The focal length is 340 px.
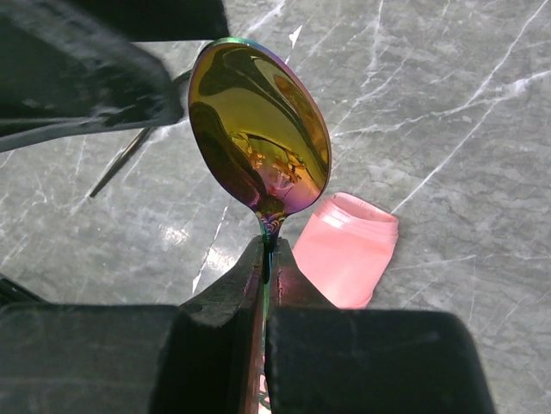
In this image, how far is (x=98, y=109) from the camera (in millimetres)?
75

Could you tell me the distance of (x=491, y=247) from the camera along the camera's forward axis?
1.056 feet

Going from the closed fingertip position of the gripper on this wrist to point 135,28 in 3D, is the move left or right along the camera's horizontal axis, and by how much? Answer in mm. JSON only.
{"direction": "left", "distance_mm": 35}

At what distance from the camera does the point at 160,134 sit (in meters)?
0.411

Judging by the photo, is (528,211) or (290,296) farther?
(528,211)

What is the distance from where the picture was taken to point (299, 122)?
0.118 m

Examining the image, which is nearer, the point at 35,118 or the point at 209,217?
the point at 35,118

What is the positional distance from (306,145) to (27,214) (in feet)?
1.589

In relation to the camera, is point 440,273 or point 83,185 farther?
point 83,185

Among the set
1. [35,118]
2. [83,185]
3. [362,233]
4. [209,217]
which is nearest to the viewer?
[35,118]

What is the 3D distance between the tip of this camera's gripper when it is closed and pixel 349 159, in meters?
0.232

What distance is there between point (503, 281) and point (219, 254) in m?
0.290

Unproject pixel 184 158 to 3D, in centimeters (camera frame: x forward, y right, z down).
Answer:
(40.2, -11.5, -5.6)

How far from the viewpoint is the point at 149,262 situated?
40.6 centimetres

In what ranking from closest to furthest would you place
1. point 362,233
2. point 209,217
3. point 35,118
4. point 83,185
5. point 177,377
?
point 177,377 < point 35,118 < point 362,233 < point 209,217 < point 83,185

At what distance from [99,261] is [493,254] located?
444mm

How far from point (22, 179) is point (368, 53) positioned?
47.4cm

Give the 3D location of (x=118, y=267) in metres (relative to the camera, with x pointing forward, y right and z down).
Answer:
(0.416, -0.202, 0.077)

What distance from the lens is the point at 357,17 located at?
1.192ft

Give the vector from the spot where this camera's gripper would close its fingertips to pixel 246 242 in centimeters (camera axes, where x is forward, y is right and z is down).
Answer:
(22.9, -3.4, 2.3)

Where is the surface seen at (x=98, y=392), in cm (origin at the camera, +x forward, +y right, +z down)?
(2.9, -1.6, 1.6)

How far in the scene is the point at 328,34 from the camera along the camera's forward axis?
0.370 m

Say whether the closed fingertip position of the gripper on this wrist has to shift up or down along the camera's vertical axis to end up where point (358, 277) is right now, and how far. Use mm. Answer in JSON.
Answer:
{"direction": "down", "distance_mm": 51}

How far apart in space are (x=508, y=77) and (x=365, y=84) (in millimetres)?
136

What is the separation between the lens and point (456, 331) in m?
0.033

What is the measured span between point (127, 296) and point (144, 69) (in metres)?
0.403

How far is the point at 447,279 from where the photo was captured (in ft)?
1.081
